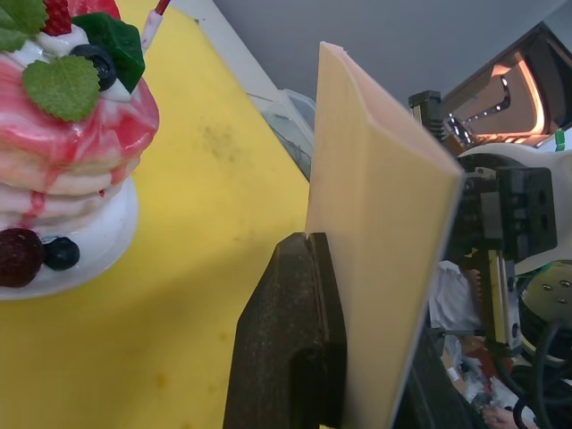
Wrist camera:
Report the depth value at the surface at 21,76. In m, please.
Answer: 0.102
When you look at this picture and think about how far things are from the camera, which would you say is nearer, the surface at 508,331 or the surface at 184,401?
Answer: surface at 508,331
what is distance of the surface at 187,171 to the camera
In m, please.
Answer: 0.261
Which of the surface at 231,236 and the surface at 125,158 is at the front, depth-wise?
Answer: surface at 125,158
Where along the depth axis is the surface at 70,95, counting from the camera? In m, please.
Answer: 0.107
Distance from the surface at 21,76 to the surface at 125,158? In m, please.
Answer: 0.042
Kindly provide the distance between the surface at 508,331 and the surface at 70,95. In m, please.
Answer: 0.173
